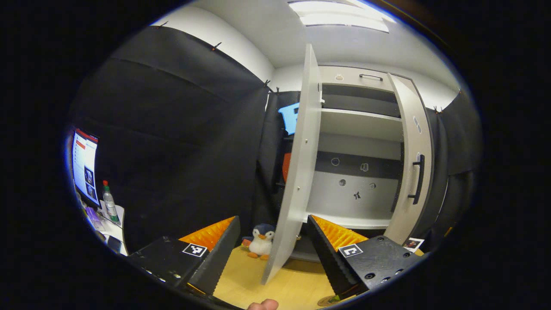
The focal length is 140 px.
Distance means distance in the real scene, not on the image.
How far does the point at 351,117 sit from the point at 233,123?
78.9cm

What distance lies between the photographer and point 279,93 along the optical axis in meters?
1.388

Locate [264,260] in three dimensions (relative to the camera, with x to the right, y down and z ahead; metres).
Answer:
(-0.070, 0.587, 0.511)

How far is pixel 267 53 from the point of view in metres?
1.752

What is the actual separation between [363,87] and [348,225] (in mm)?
590

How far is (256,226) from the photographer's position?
588 mm

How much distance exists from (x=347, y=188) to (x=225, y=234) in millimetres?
657

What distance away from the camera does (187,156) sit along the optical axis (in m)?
0.655

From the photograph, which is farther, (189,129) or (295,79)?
(295,79)

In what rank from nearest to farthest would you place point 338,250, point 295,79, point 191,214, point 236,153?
point 338,250 → point 191,214 → point 236,153 → point 295,79

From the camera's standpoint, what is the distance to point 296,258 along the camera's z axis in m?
0.396

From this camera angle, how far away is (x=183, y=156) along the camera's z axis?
0.637 m

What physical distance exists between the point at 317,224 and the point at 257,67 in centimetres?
235.5

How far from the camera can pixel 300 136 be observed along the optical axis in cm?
22.2

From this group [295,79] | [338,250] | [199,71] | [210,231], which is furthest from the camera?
[295,79]

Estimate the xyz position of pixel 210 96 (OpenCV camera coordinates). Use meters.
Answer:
(-0.419, -0.426, 0.707)

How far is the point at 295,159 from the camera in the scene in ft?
0.714

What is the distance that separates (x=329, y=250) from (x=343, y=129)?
625mm

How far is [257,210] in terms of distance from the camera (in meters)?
1.185

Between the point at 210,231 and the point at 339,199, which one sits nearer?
the point at 210,231

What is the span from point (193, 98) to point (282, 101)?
3.136 ft

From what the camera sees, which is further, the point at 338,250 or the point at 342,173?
the point at 342,173

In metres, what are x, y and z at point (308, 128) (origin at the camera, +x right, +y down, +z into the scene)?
(0.057, -0.065, 0.259)
